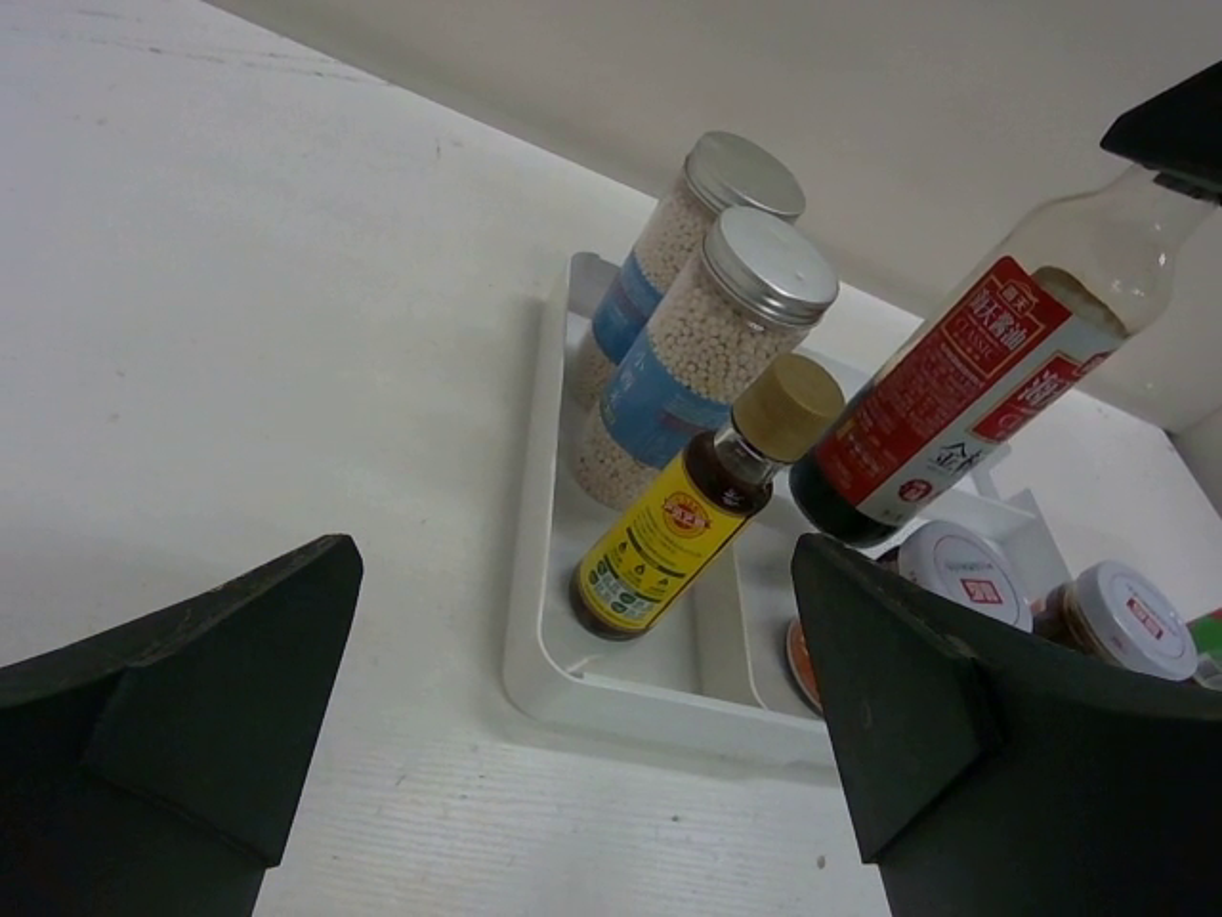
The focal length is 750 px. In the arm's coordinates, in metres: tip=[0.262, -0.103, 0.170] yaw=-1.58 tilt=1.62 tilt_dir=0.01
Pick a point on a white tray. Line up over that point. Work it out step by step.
White tray: pixel (569, 679)
Where the gripper would land: (383, 798)
Offset right in the picture ~ 0.051 m
Offset up in the picture ~ 0.036 m
Picture right, in the arm's axes = (cos(yaw), sin(yaw)) = (cos(-1.58), sin(-1.58)) = (-0.009, -1.000)
Picture up, in the arm's axes = (-sin(yaw), cos(yaw)) = (1.000, -0.009)
Move = offset right * picture right + offset up * picture up = 0.051 * (-0.009, -1.000) + 0.036 * (1.000, -0.009) = (0.036, -0.051) m
New position = tip + move = (0.262, -0.103) + (0.036, -0.051) = (0.298, -0.154) m
Distance to move = sqrt(0.036**2 + (-0.051)**2) = 0.062 m
Already lined up (within 0.02 m)? 0.062 >= 0.02, so no
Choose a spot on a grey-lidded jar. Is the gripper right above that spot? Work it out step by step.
Grey-lidded jar: pixel (757, 287)
Where the gripper would land: (383, 798)
Offset right in the picture ~ 0.076 m
Offset up in the picture ~ 0.150 m
Picture right, in the arm's axes = (cos(yaw), sin(yaw)) = (cos(-1.58), sin(-1.58)) = (-0.009, -1.000)
Picture up, in the arm's axes = (-sin(yaw), cos(yaw)) = (1.000, -0.009)
Move = offset right * picture right + offset up * picture up = 0.076 * (-0.009, -1.000) + 0.150 * (1.000, -0.009) = (0.149, -0.077) m
New position = tip + move = (0.262, -0.103) + (0.149, -0.077) = (0.411, -0.180) m
Distance to move = sqrt(0.149**2 + (-0.077)**2) = 0.168 m
Lined up (within 0.02 m)? 0.168 >= 0.02, so no
